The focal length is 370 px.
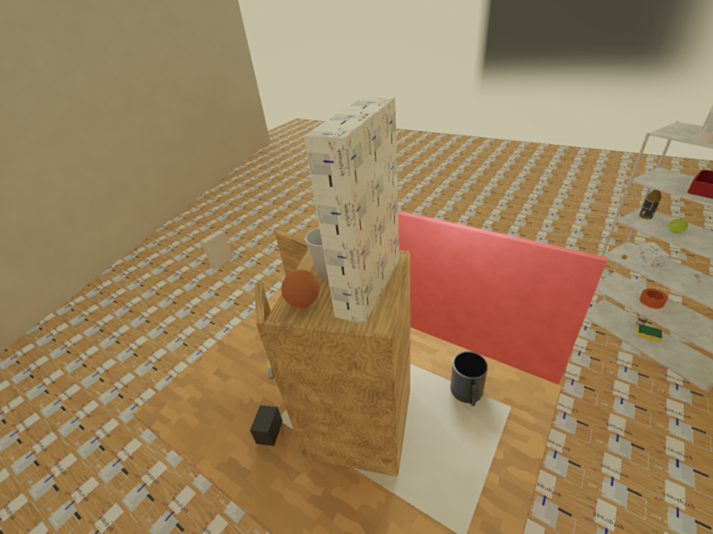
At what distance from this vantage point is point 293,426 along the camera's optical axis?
0.832 metres

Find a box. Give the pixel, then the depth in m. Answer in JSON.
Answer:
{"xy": [356, 202], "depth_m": 0.494}

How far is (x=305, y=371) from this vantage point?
0.690 meters

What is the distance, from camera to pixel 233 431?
996 millimetres

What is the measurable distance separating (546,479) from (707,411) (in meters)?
0.886

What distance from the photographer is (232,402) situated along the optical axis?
1068 mm

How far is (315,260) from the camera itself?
2.241 feet

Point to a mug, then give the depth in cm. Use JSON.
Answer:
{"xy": [465, 384], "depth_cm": 95.4}

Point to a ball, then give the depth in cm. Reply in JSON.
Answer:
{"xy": [300, 288], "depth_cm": 61.6}

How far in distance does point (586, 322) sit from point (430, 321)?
127.5 centimetres

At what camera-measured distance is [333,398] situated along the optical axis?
28.46 inches

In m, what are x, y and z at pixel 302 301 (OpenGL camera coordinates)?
(-0.090, -0.058, -0.623)

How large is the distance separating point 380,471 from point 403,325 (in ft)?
1.268

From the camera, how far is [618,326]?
86.08 inches

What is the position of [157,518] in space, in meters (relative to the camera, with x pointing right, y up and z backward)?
(-0.851, -1.076, -1.586)

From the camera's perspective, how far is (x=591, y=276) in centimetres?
107.7

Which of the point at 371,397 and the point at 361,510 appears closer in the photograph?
the point at 371,397

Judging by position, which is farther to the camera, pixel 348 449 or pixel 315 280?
pixel 348 449

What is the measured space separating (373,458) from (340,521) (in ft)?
0.473

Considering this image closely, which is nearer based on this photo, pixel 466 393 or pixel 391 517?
pixel 391 517
